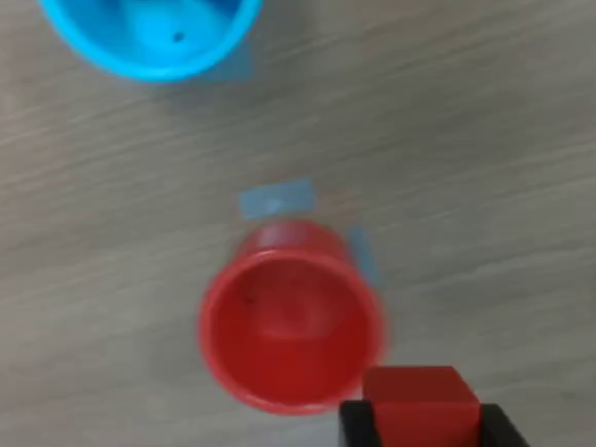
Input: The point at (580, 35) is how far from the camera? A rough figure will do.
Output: In camera coordinates, the point at (580, 35) has a depth of 0.34m.
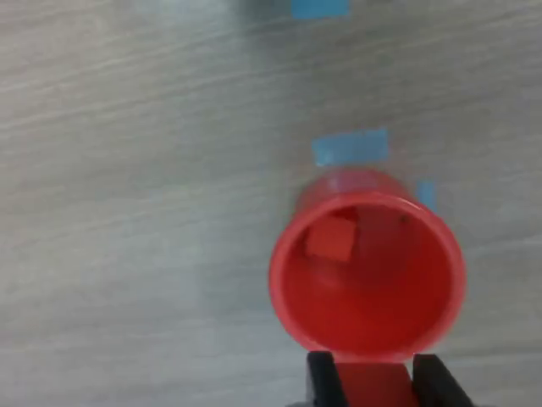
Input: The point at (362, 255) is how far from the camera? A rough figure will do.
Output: In camera coordinates, the point at (362, 255) has a depth of 0.32m.
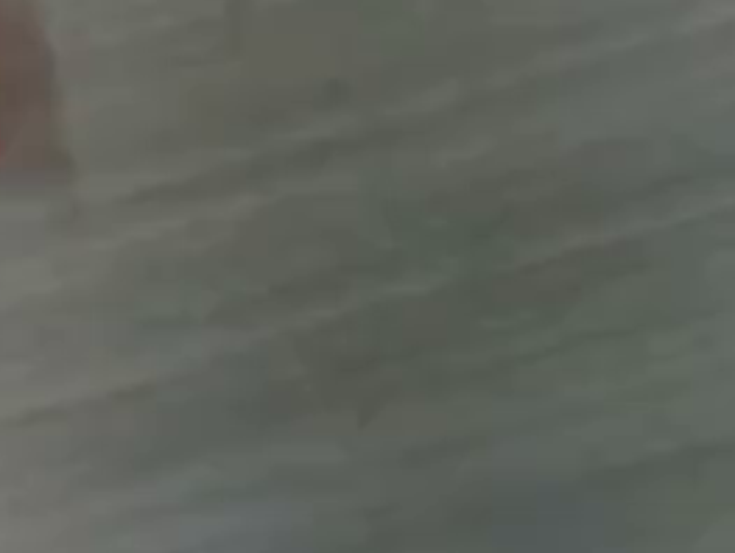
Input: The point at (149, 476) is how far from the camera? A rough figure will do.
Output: In camera coordinates, the point at (149, 476) has a depth of 0.23m.
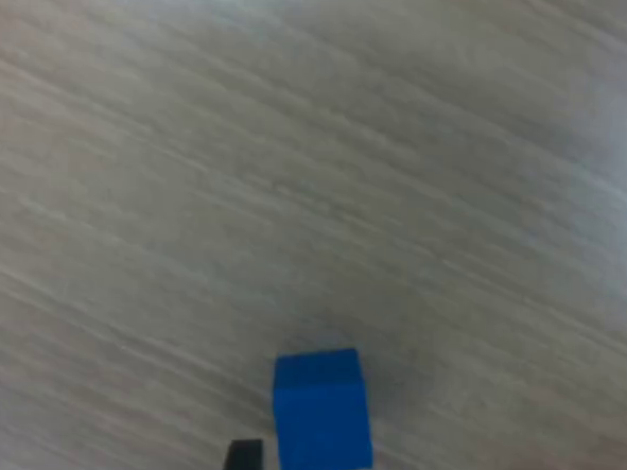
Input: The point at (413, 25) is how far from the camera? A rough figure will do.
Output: In camera coordinates, the point at (413, 25) has a depth of 0.18m.
